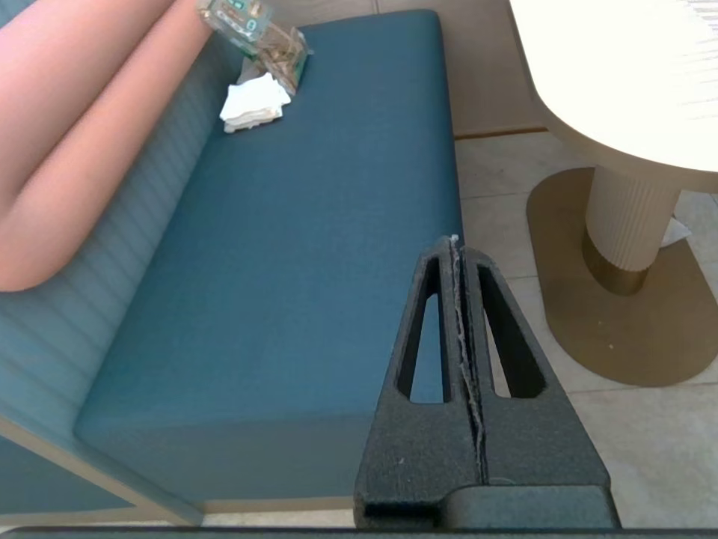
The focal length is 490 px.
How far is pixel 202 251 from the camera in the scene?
0.814m

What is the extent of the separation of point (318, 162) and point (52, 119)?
40.9cm

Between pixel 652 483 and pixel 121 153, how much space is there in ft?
3.436

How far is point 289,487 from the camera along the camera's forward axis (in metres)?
0.779

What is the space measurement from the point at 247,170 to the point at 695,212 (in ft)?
3.787

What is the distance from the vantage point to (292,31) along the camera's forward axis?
1168mm

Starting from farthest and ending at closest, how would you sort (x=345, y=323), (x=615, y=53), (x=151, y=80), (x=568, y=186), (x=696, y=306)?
(x=568, y=186), (x=696, y=306), (x=151, y=80), (x=345, y=323), (x=615, y=53)

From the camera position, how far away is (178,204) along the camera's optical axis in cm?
91.5

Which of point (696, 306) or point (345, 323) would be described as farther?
point (696, 306)

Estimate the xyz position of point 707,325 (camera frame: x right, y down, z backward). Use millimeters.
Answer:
(782, 126, -1020)

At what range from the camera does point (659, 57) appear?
44.1cm

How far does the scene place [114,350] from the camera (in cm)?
70.6

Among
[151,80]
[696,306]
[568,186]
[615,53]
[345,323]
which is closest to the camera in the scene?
[615,53]

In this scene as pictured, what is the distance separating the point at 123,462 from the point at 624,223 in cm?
100.2

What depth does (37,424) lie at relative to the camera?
597mm

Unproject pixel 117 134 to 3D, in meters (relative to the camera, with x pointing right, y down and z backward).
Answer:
(-0.338, -0.190, -0.725)

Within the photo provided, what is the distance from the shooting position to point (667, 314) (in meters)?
1.058

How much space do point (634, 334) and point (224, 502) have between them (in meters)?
0.910

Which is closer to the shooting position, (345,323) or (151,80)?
(345,323)

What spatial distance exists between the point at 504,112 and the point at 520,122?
0.065 meters

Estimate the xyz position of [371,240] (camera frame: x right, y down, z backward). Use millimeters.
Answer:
(20, -44, -748)

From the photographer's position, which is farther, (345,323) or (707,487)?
(707,487)

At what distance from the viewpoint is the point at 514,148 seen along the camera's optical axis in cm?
154.9
